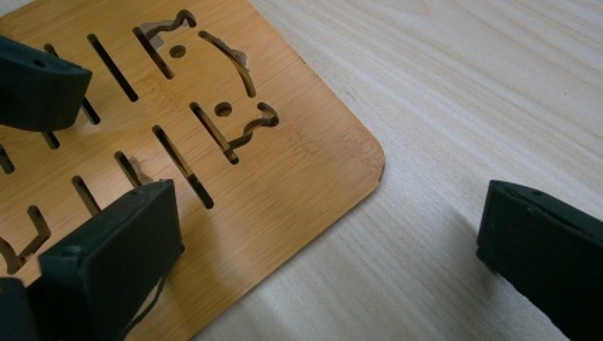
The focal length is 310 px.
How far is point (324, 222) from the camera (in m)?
0.101
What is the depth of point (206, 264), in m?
0.096
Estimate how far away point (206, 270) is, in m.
0.095
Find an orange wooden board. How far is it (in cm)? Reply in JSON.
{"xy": [309, 169], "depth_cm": 10.6}
